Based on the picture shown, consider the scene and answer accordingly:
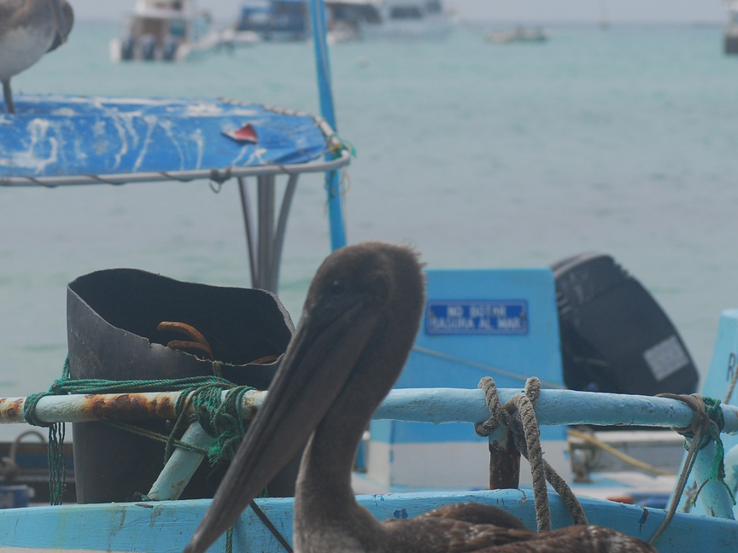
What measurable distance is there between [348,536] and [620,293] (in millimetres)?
13572

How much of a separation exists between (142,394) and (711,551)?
64.2 inches

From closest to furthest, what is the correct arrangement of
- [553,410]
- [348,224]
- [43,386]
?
[553,410]
[43,386]
[348,224]

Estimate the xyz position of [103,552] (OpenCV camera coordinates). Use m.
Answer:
(-0.72, 0.76, 8.01)

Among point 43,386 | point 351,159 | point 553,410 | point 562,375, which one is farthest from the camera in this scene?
point 43,386

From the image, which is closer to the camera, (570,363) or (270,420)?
(270,420)

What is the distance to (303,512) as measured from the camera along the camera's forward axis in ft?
18.8

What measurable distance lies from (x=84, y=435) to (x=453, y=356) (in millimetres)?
7867

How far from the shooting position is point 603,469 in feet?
62.6

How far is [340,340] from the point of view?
5868 mm

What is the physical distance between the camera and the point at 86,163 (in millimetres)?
13286

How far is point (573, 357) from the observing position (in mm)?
18640

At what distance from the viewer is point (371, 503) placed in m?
7.76

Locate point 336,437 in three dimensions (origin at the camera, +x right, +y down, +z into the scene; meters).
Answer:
(-0.06, 0.32, 5.82)

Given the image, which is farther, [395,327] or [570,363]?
[570,363]

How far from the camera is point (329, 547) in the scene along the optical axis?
5628 millimetres

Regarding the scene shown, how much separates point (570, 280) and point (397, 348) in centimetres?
1295

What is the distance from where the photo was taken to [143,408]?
306 inches

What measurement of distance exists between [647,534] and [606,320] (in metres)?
10.8

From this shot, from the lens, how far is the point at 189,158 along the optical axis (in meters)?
13.5

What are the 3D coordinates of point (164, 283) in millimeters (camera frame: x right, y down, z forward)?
(-657, 23, 9444)

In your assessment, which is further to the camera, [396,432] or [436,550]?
[396,432]

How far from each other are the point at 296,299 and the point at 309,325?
3667 centimetres
